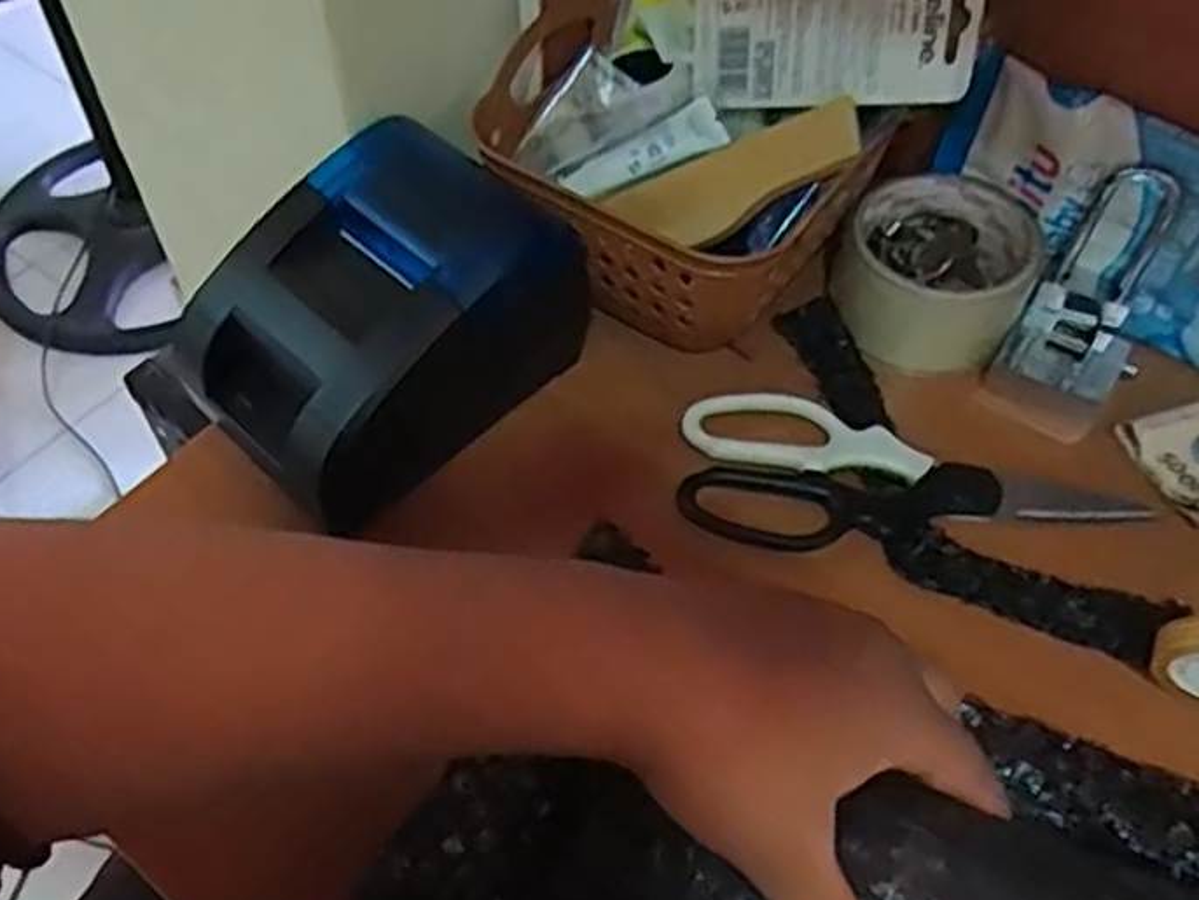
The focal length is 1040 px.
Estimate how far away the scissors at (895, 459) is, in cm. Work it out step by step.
Opposite edges: (706, 398), (1113, 523)
Real size parallel to the image plane ≈ 18.2 cm
Size in pixels = √((1113 - 706)² + (523 - 398)²) = 426 px
Depth = focal length · real size / size in pixels = 1040 · 18.2 / 426 = 44.4 cm
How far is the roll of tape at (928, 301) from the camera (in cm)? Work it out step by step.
Opposite edges: (829, 274), (1041, 274)
Real size parallel to the image plane ≈ 10.0 cm
Size in pixels = 1041 - 829 = 212 px
Depth = focal length · real size / size in pixels = 1040 · 10.0 / 212 = 49.1 cm
